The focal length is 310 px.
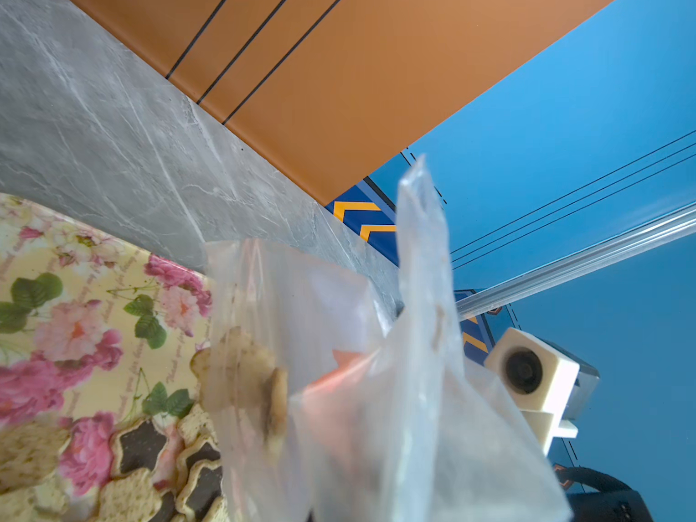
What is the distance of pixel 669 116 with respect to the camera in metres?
0.468

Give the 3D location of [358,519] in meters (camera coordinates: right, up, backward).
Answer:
(0.002, -0.048, -0.061)

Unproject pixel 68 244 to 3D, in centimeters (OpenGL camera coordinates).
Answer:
(-17.4, 1.0, -19.6)

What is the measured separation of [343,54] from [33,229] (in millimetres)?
325

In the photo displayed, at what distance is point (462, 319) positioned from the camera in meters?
0.926

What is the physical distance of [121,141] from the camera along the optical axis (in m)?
0.260

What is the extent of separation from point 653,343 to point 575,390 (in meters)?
0.742

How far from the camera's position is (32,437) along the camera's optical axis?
146 millimetres

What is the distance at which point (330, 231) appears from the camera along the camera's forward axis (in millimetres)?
487

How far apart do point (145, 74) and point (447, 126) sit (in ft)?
1.227

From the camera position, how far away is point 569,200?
603mm

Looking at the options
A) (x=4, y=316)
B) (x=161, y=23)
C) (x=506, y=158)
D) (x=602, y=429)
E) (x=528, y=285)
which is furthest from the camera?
(x=528, y=285)

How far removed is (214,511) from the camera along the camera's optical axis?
0.177 m

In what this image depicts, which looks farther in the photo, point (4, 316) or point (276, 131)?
point (276, 131)

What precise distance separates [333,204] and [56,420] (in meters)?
0.439

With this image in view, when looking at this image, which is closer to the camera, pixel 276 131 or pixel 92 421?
pixel 92 421

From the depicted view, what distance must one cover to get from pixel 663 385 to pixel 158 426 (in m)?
0.890

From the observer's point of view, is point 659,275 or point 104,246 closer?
point 104,246

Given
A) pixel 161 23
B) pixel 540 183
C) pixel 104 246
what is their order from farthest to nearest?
pixel 540 183
pixel 161 23
pixel 104 246

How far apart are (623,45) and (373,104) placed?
12.81 inches

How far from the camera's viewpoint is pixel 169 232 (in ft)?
0.859

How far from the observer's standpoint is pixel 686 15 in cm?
35.7

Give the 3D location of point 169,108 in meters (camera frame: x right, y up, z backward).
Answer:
(-0.182, 0.146, -0.318)
